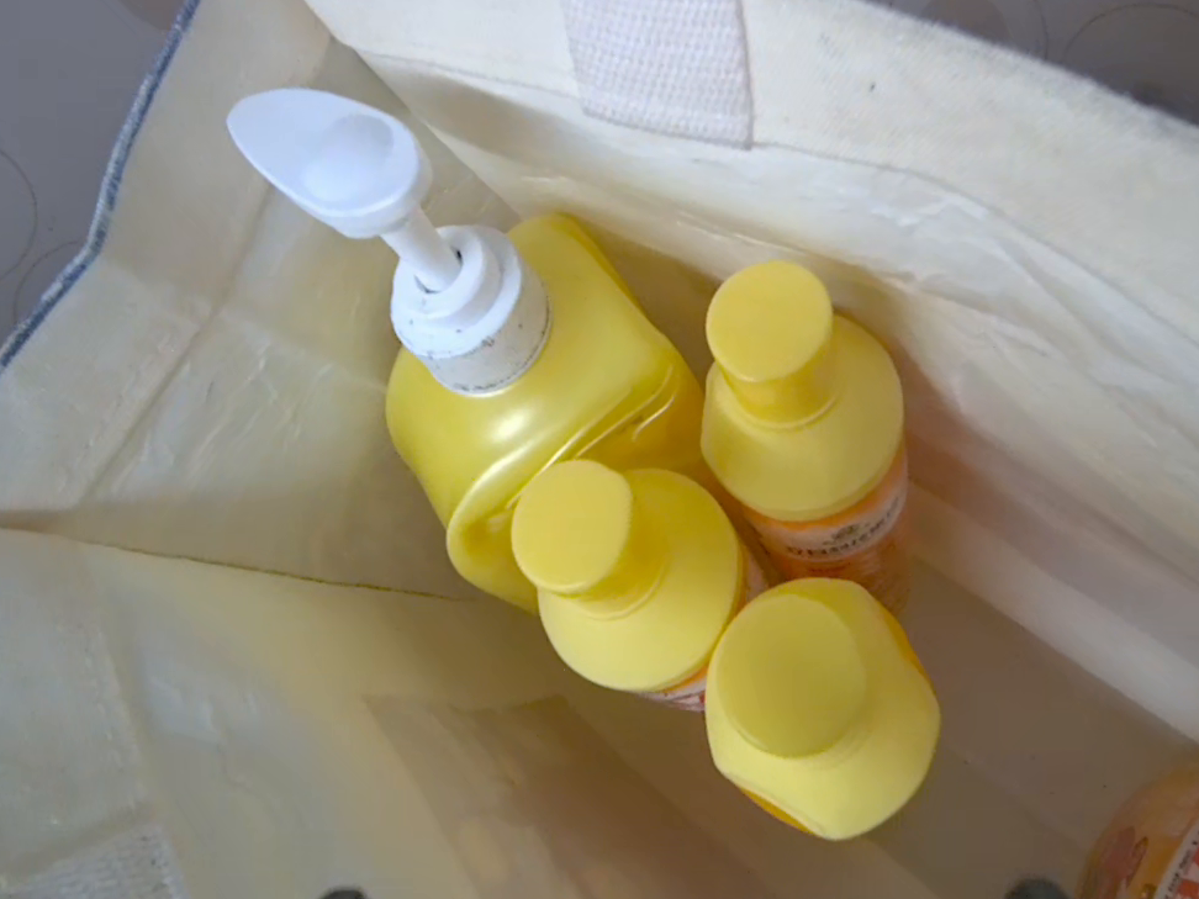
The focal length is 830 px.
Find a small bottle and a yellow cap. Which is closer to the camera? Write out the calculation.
Small bottle: pixel (801, 440), depth ≈ 19.9 cm
Yellow cap: pixel (628, 548), depth ≈ 17.2 cm
Comparison: 17.2 < 19.9
Closer to the camera: yellow cap
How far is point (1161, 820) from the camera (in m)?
0.26
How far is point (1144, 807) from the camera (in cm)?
29.2
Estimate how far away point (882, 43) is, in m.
0.13
